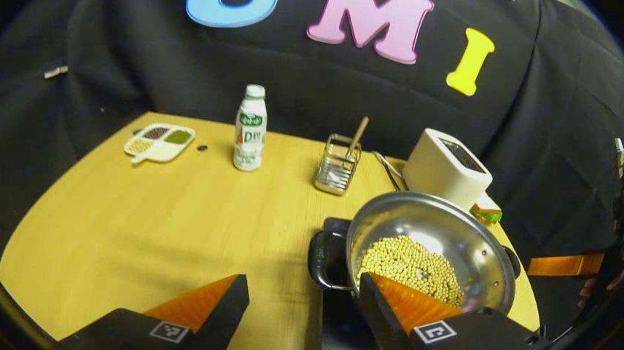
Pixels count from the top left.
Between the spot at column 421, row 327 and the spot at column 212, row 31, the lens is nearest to the spot at column 421, row 327.
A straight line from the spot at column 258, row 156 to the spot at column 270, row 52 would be 367 millimetres long.
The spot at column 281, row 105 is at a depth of 677 millimetres.
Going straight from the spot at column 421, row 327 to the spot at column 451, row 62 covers 862 millimetres.
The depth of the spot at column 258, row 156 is 492 millimetres.
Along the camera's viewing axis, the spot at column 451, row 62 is 607 millimetres out.
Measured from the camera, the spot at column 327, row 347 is 185 millimetres away.
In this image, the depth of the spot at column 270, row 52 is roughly 580 millimetres.
